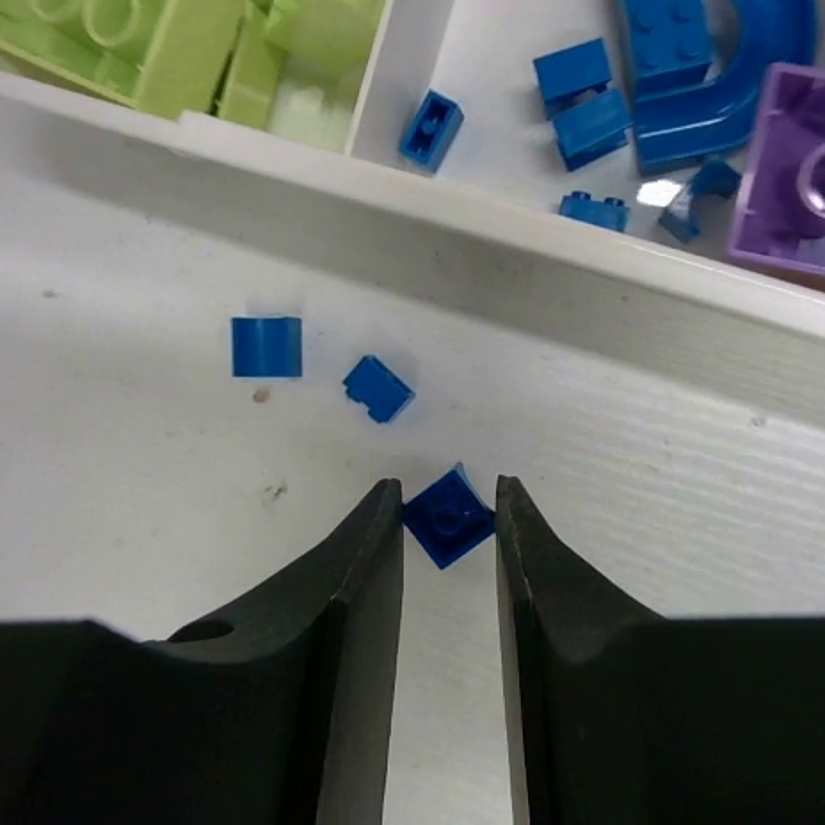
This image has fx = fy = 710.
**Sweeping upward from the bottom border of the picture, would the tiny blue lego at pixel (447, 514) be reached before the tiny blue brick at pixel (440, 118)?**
Yes.

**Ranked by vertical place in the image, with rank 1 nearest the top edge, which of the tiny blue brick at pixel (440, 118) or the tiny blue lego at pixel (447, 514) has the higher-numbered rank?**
The tiny blue lego.

